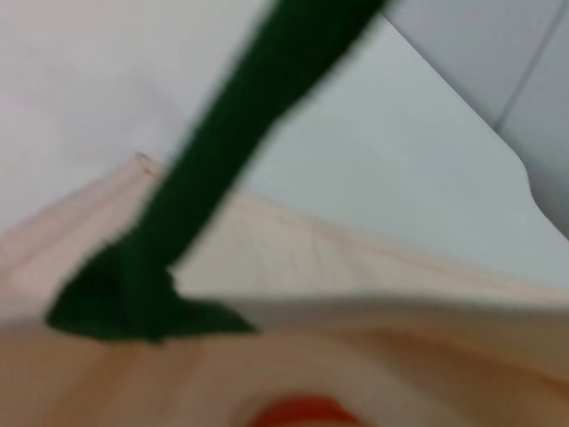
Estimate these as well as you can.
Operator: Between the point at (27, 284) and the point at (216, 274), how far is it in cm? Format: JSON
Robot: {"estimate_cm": 9.7}
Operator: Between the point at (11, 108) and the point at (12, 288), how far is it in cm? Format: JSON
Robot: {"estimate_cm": 15.3}
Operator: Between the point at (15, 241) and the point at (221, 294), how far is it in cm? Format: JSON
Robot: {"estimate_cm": 11.4}
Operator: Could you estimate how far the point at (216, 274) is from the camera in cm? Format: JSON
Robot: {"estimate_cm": 36.7}
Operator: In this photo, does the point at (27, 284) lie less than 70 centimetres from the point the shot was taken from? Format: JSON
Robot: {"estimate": true}
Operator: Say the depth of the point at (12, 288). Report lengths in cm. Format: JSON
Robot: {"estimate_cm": 33.3}
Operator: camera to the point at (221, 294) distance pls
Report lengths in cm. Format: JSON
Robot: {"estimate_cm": 35.7}
